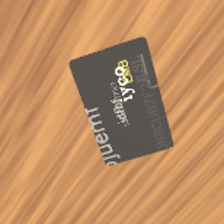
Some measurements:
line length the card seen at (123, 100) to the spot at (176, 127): 4.5 cm
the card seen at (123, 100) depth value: 26.0 cm
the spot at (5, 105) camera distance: 25.8 cm
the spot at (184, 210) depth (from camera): 29.9 cm
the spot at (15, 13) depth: 23.6 cm
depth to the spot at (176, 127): 27.0 cm
